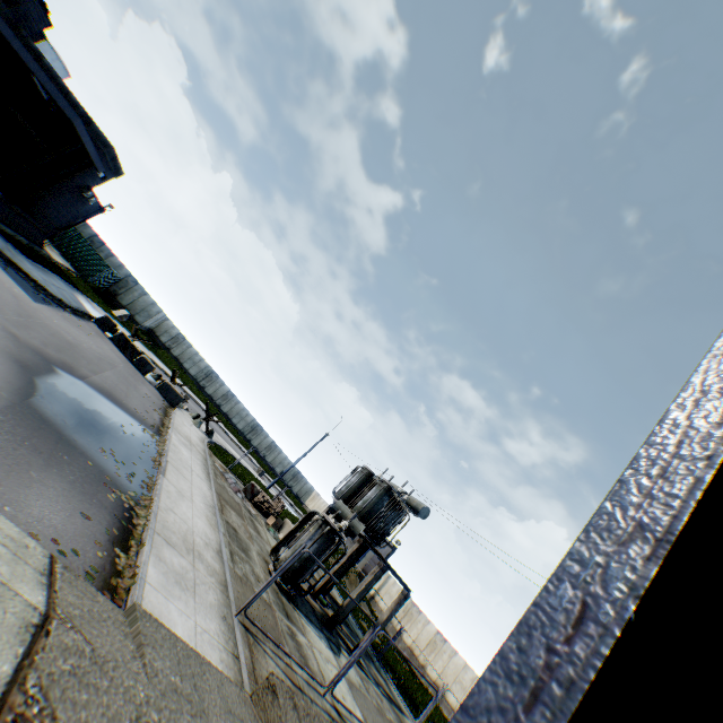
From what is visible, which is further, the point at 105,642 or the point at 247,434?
the point at 247,434

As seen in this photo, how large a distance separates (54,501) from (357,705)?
11.3 meters

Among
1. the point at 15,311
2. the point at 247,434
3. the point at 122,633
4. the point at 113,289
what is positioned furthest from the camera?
the point at 247,434

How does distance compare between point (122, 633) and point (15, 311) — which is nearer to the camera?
point (122, 633)

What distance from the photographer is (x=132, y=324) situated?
3753cm

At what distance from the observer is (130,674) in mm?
4008

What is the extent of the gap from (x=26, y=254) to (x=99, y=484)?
725 inches

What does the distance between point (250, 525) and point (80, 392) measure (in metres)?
9.59

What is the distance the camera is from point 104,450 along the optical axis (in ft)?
32.0

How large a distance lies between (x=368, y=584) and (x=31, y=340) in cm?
1569

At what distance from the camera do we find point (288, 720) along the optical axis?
617 cm

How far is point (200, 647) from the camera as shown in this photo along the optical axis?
6520 millimetres

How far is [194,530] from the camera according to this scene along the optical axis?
10531mm

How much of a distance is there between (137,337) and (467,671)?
117 ft

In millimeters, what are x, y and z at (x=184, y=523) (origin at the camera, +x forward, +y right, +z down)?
(10234, -5005, 4589)

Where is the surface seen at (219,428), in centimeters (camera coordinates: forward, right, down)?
(4069, -1596, 757)

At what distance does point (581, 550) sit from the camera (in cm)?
114

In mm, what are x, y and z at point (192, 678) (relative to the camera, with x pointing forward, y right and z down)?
(5254, -2455, 4605)

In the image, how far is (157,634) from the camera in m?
5.53

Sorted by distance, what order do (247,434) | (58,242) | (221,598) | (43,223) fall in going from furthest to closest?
(247,434) > (58,242) > (43,223) > (221,598)

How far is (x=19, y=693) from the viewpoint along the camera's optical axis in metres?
2.93

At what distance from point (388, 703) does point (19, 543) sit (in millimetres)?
16652
